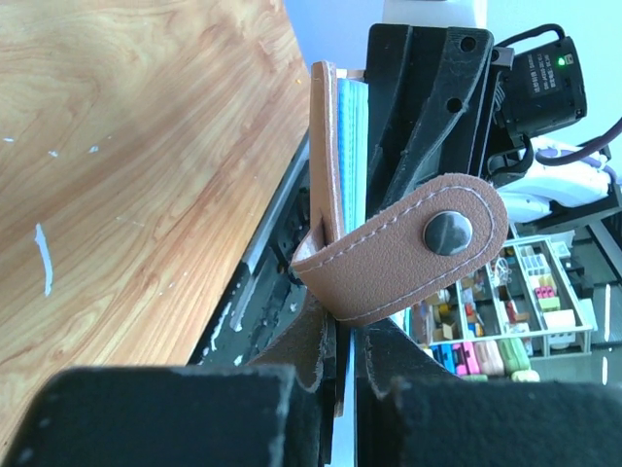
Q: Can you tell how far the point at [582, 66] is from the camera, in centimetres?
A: I'd estimate 62.6 centimetres.
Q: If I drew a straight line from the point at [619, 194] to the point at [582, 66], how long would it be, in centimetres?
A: That's roughly 27.9 centimetres.
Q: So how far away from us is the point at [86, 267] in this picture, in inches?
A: Around 9.0 inches.
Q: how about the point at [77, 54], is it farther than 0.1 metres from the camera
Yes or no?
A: yes
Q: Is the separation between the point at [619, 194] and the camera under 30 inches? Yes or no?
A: yes
